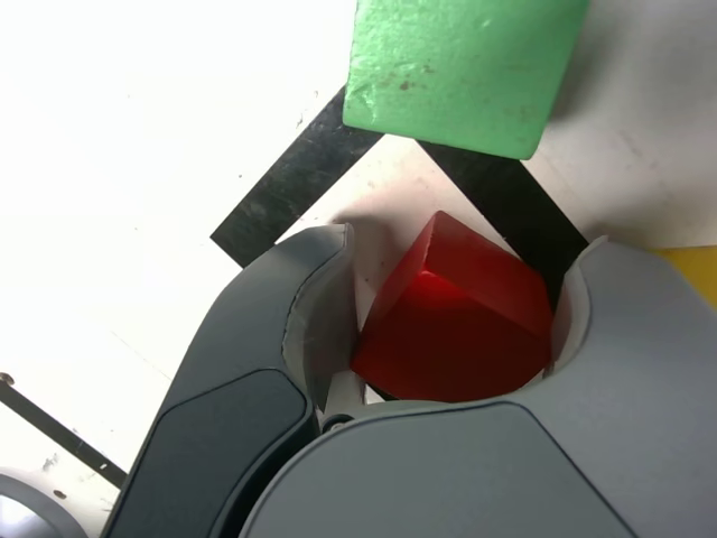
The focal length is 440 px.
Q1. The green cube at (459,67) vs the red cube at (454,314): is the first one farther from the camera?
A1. no

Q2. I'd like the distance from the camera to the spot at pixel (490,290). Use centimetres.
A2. about 11.1 cm

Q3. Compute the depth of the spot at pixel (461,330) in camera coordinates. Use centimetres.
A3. about 11.0 cm

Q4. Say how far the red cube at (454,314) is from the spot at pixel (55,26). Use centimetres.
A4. about 15.2 cm

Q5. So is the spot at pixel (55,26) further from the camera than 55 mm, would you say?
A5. yes

